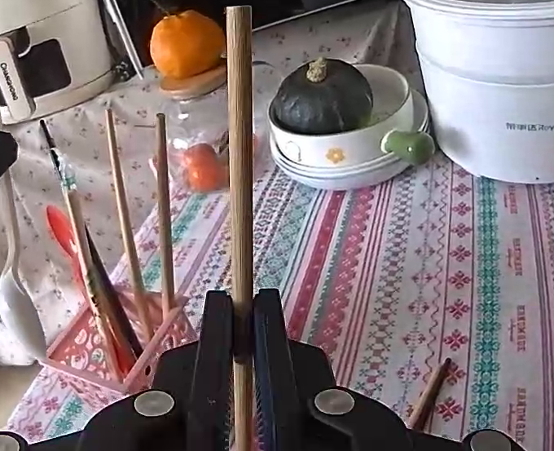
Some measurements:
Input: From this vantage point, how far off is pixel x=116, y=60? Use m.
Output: About 0.702 m
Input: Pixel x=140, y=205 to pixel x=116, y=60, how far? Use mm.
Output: About 227 mm
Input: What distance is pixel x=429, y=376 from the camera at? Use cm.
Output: About 32.6 cm
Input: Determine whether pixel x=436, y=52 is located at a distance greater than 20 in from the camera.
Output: Nope
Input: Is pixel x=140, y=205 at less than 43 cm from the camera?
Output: Nope
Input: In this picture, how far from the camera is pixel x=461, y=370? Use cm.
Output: About 32.3 cm
